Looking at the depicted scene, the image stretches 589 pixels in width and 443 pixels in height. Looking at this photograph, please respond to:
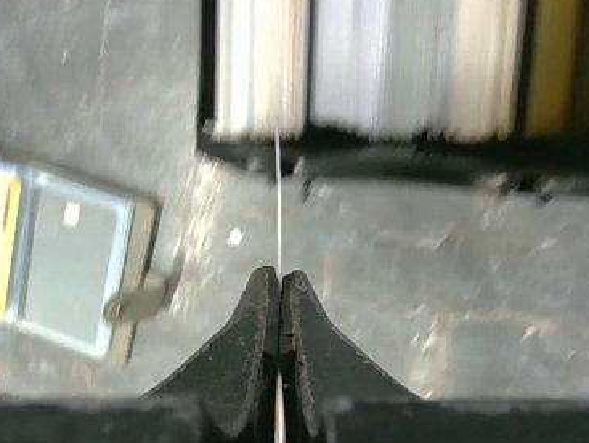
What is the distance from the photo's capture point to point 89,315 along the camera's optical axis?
1.191ft

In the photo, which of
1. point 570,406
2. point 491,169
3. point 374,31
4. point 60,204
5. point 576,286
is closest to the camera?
point 570,406

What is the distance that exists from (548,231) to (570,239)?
0.011 meters

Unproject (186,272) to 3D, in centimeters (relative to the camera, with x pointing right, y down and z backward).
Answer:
(-6.0, 2.8, -35.2)

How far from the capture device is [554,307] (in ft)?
1.018

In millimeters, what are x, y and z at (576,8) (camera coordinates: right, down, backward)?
(114, -86, -251)

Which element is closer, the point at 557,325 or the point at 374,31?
the point at 374,31

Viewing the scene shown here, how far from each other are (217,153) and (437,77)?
0.097 m

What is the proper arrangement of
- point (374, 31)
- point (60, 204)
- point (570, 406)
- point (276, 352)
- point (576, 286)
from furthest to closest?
point (60, 204)
point (576, 286)
point (374, 31)
point (276, 352)
point (570, 406)

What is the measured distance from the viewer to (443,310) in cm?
32.3

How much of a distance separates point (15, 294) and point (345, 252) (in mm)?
197

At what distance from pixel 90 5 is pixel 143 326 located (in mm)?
181

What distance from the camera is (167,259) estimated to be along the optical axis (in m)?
0.353

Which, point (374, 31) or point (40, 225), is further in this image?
point (40, 225)

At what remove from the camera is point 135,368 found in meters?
0.373

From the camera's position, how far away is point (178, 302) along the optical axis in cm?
35.7

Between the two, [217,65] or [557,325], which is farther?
[557,325]

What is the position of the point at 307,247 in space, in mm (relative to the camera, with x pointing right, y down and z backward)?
(7, 14, -333)

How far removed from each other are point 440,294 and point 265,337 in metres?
0.235

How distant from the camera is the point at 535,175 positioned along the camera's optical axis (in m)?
0.227

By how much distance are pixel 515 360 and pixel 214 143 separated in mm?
186

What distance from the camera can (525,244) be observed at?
1.007 feet

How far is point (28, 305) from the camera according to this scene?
0.370m
